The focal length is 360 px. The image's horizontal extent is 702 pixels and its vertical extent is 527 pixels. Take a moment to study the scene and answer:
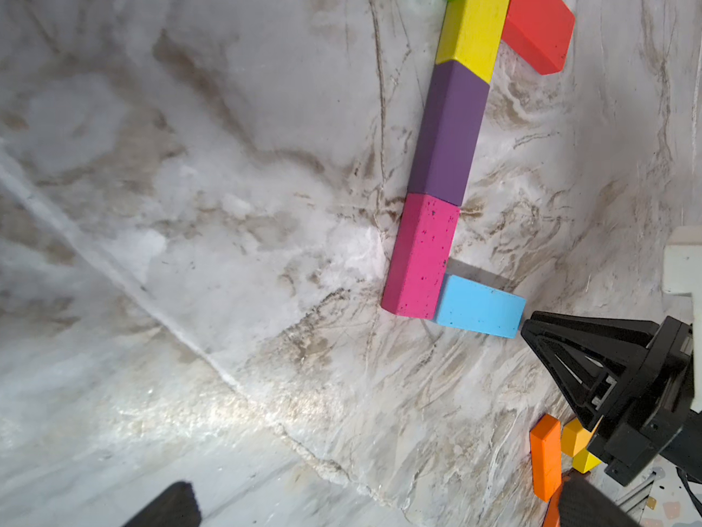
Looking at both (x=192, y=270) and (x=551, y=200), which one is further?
(x=551, y=200)

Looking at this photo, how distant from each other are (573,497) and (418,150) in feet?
0.512

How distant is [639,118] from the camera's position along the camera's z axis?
32.2 centimetres

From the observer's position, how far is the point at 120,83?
12.6 centimetres

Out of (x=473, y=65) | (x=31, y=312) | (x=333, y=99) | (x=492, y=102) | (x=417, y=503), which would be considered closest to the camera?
(x=31, y=312)

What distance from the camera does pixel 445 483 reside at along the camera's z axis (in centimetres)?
26.4

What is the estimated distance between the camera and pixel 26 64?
0.115 meters

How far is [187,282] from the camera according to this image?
14.6 centimetres

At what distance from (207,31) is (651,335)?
0.286m

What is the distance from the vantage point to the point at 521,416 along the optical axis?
308 millimetres

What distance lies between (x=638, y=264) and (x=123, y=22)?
479 millimetres

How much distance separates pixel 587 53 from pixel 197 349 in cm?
30.9

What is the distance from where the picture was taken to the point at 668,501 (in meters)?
0.630

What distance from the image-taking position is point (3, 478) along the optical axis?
12.6cm

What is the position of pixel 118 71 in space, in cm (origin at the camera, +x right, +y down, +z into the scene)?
(-7.3, -5.6, 12.6)

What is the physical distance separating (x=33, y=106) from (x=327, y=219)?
0.102m

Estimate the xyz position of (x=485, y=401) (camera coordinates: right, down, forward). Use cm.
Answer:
(10.6, 10.2, 27.3)

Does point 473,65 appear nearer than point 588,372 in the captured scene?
Yes

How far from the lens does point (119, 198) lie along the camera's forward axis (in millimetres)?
131

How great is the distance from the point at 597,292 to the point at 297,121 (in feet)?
1.098

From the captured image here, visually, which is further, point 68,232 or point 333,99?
point 333,99

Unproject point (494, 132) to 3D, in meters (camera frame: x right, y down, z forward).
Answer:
(0.089, -0.075, 0.224)

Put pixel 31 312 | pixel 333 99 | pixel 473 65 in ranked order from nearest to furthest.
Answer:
pixel 31 312 → pixel 333 99 → pixel 473 65
